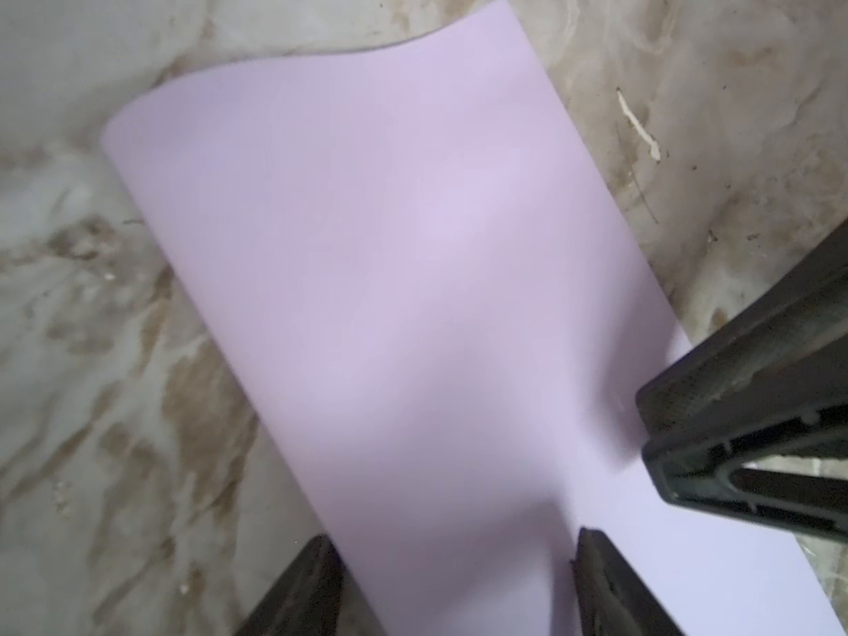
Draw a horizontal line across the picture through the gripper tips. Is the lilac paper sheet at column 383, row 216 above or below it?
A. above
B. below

A

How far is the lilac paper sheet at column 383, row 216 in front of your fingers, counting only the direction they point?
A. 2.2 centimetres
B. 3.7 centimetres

B

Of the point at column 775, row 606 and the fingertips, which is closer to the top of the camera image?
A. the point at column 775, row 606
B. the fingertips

B

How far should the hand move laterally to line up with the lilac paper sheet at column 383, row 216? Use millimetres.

14 millimetres to the left

